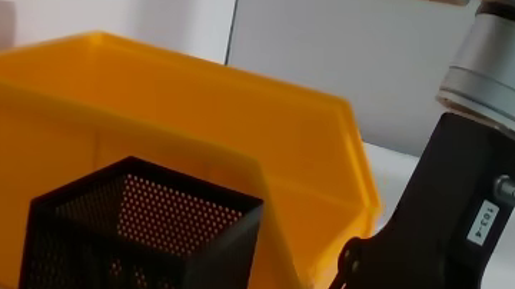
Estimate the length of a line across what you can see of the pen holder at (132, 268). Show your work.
Physical size ≈ 9.8 cm
Edges: (23, 252), (247, 286)
Apparent size = √((247 − 23)² + (286 − 252)²) = 227 px
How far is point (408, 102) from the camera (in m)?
0.89
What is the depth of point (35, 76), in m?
0.53
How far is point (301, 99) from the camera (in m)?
0.55
